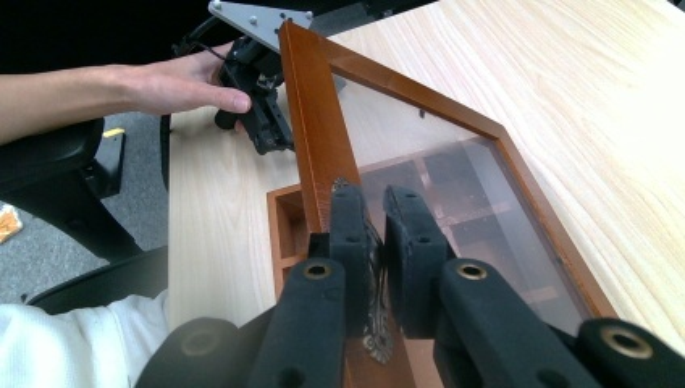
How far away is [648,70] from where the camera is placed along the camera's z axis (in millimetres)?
355

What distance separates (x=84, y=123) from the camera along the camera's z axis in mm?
369

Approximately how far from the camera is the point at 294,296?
0.063 meters

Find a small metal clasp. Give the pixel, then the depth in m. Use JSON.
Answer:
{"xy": [375, 340], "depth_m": 0.090}

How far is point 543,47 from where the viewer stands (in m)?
0.396

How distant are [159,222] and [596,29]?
4.012 ft

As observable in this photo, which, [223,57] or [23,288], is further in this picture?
[23,288]

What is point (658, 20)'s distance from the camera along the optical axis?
0.386 meters

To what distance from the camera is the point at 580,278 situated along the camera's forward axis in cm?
24.2

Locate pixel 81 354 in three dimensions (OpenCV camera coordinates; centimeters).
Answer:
(-26.4, 16.3, 35.3)

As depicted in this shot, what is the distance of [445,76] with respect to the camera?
400mm

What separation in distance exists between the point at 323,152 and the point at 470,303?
0.316 ft

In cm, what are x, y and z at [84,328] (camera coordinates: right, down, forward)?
(-28.4, 15.0, 38.5)

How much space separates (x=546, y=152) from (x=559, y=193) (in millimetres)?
44

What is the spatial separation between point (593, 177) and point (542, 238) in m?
0.104

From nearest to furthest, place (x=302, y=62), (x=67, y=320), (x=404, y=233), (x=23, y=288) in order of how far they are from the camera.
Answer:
(x=404, y=233) < (x=302, y=62) < (x=67, y=320) < (x=23, y=288)

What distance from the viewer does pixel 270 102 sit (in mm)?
331

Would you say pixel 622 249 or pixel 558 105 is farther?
pixel 558 105

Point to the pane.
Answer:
[453,162]
